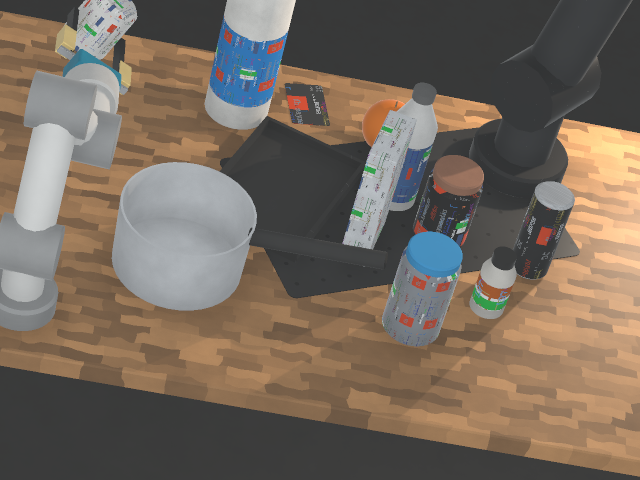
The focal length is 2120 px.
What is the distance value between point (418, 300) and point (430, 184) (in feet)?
0.668

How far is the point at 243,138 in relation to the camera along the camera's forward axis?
9.418ft

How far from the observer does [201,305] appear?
2.614m

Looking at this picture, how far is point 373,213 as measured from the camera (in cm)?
267.3

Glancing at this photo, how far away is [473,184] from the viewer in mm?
2712

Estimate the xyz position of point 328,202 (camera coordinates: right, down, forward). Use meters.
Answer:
(0.011, -0.050, 2.805)

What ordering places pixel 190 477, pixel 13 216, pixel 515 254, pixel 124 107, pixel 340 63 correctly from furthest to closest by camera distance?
pixel 340 63, pixel 190 477, pixel 124 107, pixel 515 254, pixel 13 216

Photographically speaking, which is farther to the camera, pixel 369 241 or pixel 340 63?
pixel 340 63

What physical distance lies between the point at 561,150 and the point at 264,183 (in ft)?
1.412

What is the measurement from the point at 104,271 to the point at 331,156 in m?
0.401

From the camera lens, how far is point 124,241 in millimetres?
2586

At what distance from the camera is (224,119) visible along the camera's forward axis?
113.16 inches

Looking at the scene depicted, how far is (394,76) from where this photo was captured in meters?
4.430

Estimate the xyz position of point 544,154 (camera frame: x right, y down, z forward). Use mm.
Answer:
(306, -116, 2888)

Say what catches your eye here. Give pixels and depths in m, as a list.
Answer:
- can (542,229): 2.716 m

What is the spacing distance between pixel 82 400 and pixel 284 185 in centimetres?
93.5

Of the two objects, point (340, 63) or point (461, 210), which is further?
point (340, 63)

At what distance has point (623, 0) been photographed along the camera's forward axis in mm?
2675
